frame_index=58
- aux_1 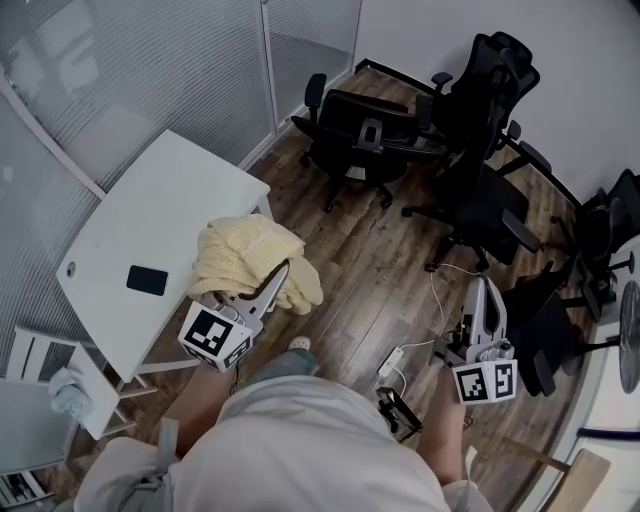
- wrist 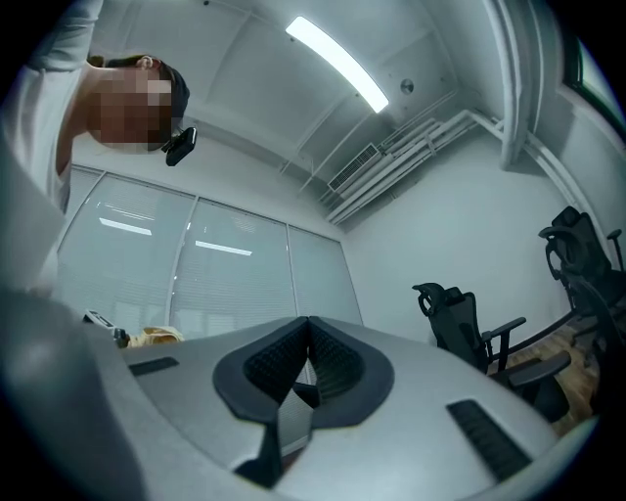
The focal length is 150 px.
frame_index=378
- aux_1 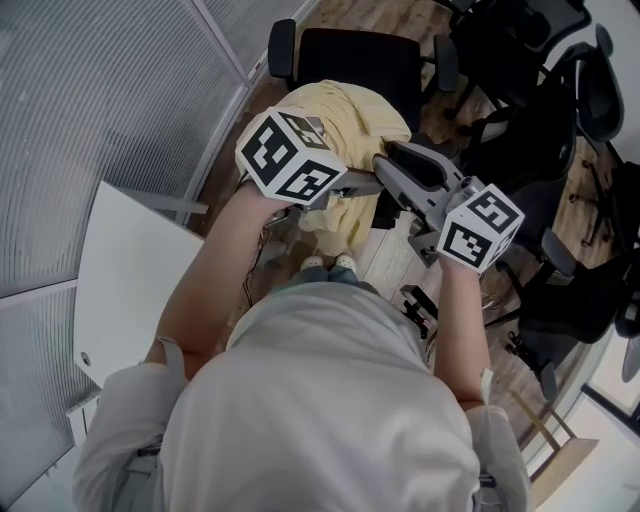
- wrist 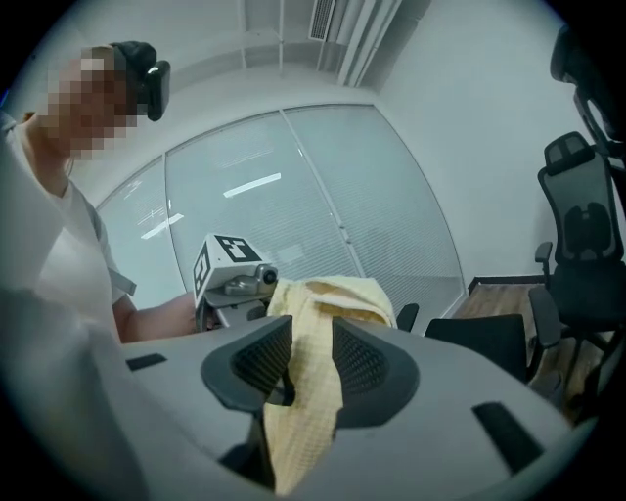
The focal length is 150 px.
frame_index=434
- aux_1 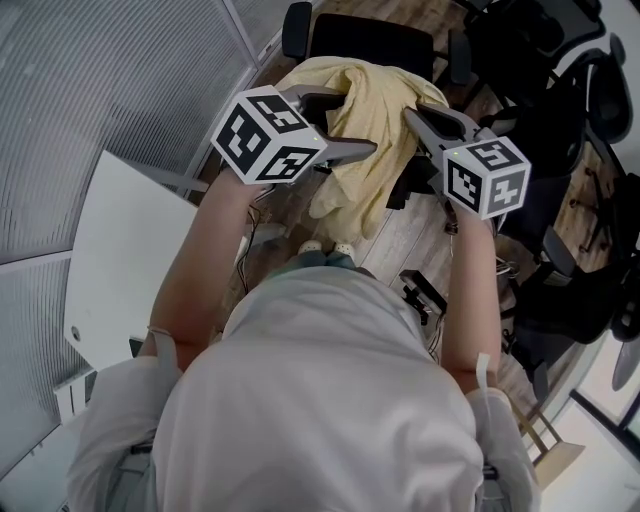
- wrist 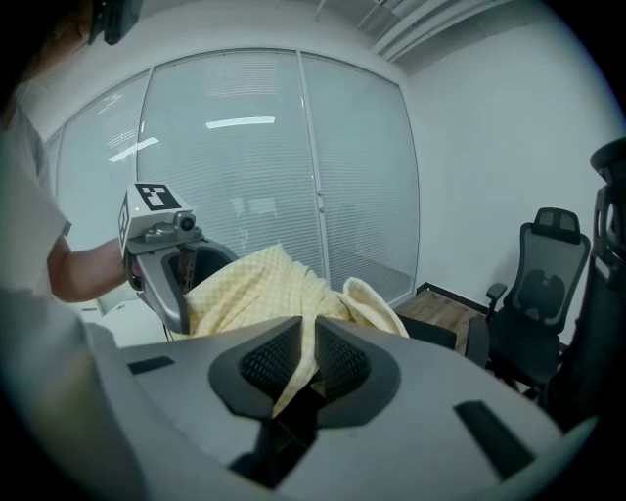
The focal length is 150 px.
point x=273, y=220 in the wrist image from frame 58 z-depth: 1.8 m
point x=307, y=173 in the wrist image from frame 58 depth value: 2.7 m
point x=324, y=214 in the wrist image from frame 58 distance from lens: 2.7 m
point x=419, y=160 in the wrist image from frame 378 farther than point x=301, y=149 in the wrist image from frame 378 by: 0.2 m
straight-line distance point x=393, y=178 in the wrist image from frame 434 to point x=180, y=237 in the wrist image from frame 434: 1.4 m
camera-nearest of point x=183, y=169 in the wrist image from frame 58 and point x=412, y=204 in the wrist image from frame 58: Point x=183, y=169 in the wrist image from frame 58
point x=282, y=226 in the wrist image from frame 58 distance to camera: 1.9 m
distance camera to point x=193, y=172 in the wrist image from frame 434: 0.6 m
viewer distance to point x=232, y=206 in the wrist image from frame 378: 0.9 m
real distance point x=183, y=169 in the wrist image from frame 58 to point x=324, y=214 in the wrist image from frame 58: 2.3 m
